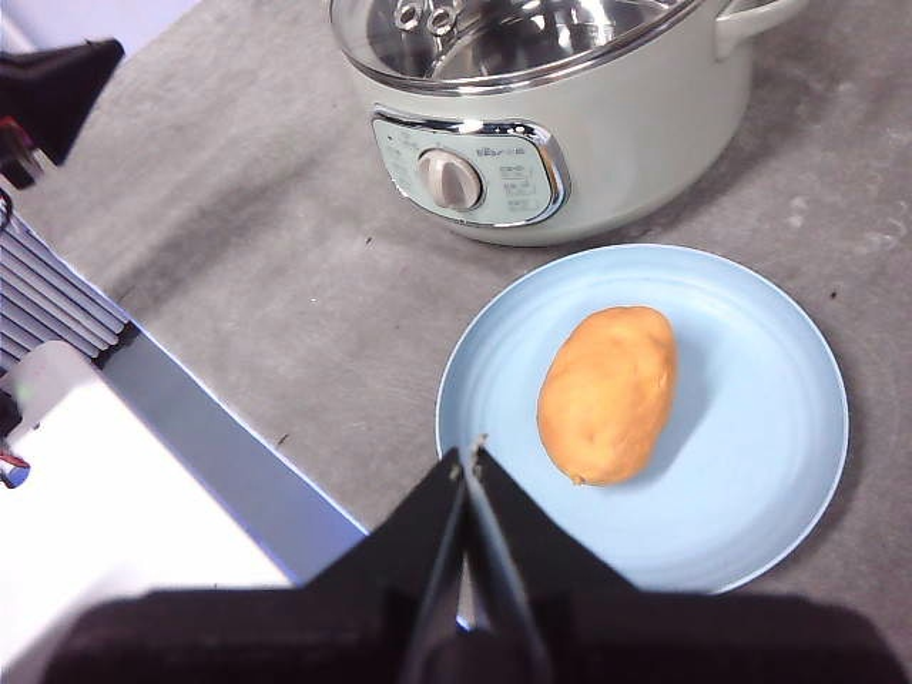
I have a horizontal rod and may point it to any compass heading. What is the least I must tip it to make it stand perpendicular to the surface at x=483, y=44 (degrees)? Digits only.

41

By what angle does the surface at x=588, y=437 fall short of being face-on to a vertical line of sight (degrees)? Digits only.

37

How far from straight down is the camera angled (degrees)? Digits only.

36

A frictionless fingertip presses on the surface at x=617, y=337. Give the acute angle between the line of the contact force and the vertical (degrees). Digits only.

10

